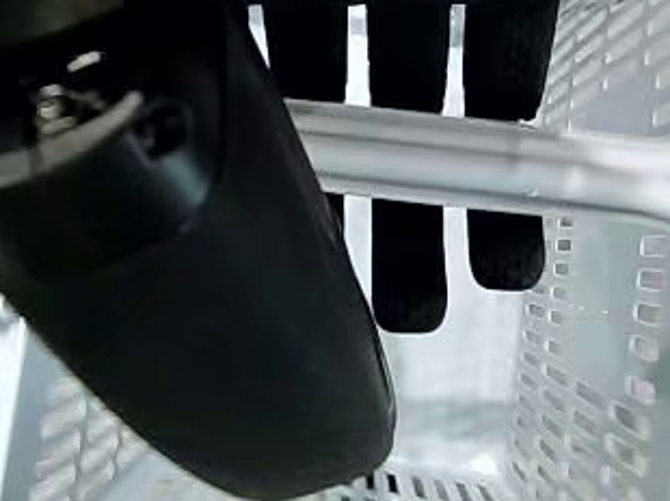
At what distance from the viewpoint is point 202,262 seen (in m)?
0.061

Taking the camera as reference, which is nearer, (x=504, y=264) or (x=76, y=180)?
(x=76, y=180)

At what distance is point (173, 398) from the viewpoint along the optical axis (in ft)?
0.244

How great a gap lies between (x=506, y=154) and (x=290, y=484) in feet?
0.205

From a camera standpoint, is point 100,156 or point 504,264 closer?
point 100,156

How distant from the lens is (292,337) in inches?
2.94

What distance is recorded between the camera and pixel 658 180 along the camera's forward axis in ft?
0.361

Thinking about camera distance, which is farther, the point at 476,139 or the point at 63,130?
the point at 476,139

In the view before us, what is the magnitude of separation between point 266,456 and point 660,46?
0.784ft

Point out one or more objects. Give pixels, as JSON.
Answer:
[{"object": "handle", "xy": [647, 188]}]

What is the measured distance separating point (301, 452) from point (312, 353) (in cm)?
1.7

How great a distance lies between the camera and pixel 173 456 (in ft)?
0.281

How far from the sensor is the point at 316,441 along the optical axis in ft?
0.288

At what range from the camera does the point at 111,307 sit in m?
0.062

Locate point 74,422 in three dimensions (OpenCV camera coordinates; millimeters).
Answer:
(-103, 68, 269)

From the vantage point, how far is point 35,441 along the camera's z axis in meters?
0.250

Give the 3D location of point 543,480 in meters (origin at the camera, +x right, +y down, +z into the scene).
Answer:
(0.109, 0.119, 0.344)

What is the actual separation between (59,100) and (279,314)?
0.031m
